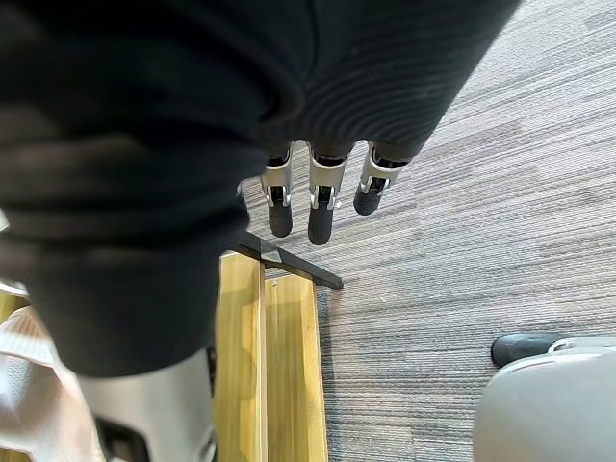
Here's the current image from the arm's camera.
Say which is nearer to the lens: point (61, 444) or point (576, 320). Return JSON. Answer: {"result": "point (61, 444)"}
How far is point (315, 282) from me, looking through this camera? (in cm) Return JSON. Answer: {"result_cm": 58}
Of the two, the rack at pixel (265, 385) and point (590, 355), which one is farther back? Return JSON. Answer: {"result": "rack at pixel (265, 385)"}
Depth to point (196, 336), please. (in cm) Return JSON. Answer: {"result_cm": 6}
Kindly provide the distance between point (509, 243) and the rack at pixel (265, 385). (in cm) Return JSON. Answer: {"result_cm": 47}
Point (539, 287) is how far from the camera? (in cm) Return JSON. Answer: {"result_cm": 47}
